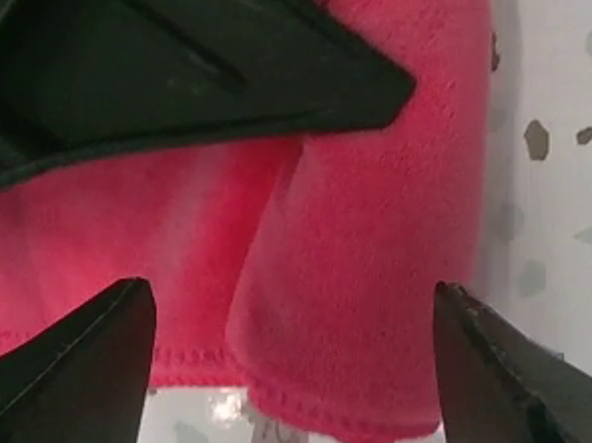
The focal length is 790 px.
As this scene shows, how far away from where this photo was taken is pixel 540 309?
206mm

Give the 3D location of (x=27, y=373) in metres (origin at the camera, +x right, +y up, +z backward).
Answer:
(-0.033, -0.019, -0.099)

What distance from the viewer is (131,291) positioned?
0.137 metres

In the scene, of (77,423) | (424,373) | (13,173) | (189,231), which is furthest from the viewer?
(189,231)

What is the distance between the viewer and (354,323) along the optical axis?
17.8 centimetres

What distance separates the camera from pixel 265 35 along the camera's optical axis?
0.537 feet

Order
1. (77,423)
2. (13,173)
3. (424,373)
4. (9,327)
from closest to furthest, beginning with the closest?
(77,423), (13,173), (424,373), (9,327)

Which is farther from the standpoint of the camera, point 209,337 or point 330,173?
point 209,337

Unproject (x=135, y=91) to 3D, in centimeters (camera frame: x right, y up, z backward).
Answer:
(-3.3, 2.7, -16.4)

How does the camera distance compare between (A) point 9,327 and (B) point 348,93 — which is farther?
(A) point 9,327

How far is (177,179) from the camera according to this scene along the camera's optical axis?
0.732 feet

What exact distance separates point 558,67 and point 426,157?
4.8cm

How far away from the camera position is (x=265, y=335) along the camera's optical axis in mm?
182

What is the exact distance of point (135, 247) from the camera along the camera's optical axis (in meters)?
0.233

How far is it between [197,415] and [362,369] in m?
0.087

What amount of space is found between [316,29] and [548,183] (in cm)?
7.7

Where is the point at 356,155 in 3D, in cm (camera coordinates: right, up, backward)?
(1.4, 1.5, -17.4)

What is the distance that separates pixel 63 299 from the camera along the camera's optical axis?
0.246 m

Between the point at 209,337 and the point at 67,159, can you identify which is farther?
the point at 209,337

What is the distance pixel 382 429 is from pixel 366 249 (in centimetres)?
4.1

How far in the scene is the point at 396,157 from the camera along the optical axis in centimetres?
17.3

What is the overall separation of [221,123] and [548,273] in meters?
0.096

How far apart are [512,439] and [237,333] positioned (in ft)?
0.345
